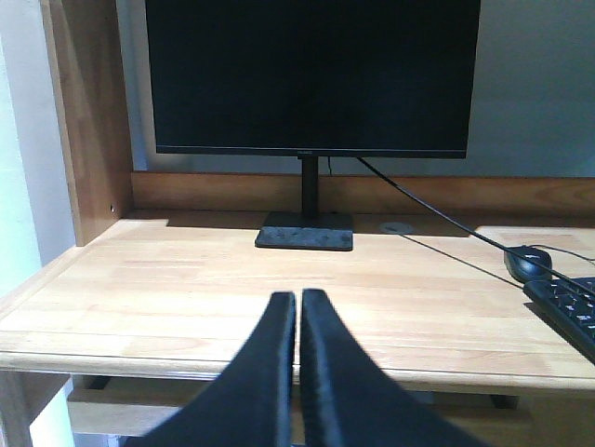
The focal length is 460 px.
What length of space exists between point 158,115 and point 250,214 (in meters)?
0.284

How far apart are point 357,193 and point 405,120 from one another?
0.335m

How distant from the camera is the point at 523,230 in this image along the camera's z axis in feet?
2.861

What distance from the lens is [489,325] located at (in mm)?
570

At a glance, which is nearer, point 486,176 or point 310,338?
point 310,338

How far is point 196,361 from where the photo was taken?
1.622 ft

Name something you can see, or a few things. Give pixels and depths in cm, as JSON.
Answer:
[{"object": "keyboard", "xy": [567, 312], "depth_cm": 53.7}, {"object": "monitor", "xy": [311, 75], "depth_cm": 73.1}, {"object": "mouse", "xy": [527, 264], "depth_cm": 68.1}]

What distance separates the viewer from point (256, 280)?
2.157ft

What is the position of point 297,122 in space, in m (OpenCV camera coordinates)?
(-0.003, -0.141, 0.754)

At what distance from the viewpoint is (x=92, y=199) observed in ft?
2.614

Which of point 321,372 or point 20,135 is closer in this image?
point 321,372

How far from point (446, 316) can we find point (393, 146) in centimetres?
29.5

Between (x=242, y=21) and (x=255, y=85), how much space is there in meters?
0.097

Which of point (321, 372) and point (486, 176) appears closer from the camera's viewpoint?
point (321, 372)

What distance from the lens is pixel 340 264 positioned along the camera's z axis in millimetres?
723

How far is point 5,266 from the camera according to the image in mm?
738

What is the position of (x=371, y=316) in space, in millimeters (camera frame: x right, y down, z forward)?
(91, 136, 580)

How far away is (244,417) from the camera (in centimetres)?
6.6
